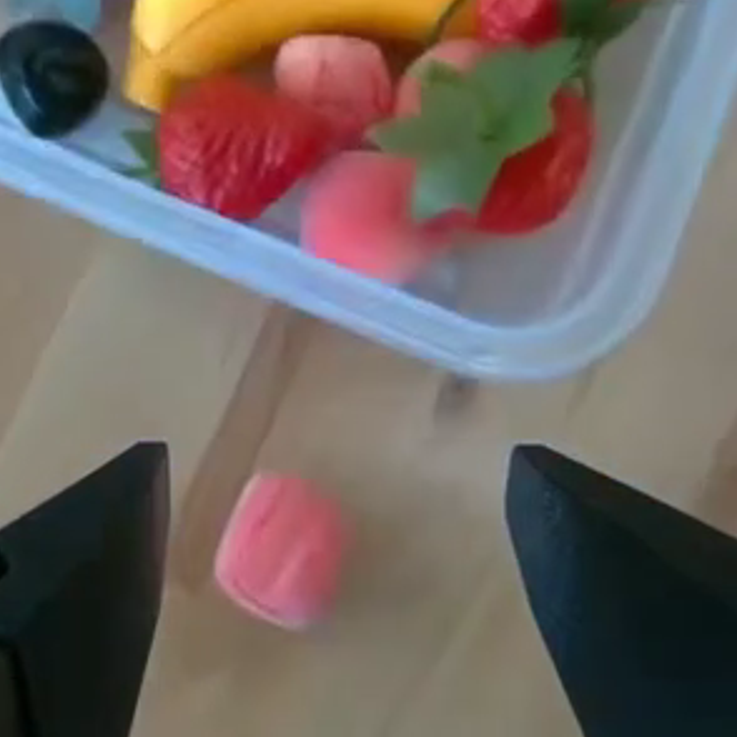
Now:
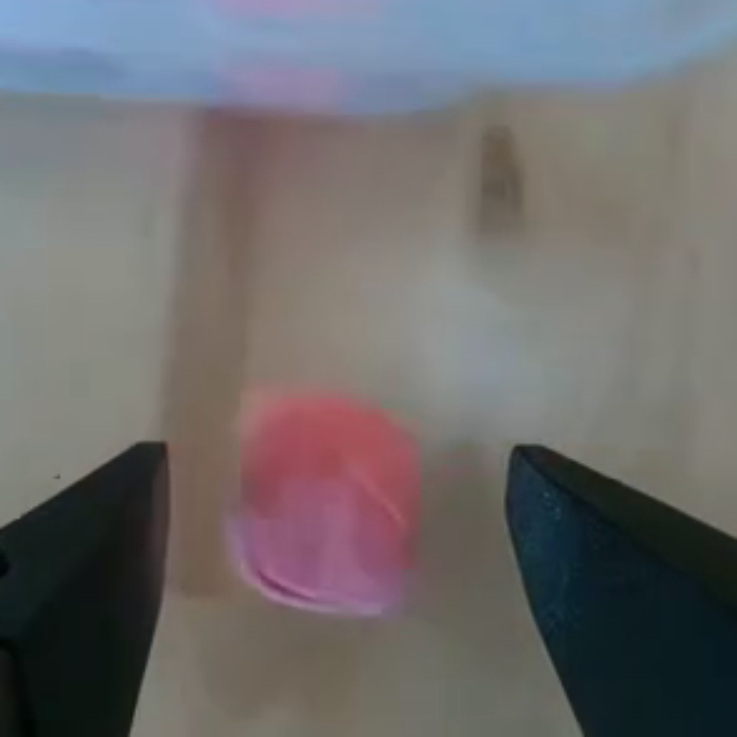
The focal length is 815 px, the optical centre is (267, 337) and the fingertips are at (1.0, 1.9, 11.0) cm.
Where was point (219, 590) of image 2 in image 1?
[203, 593]
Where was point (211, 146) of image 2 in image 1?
[278, 328]
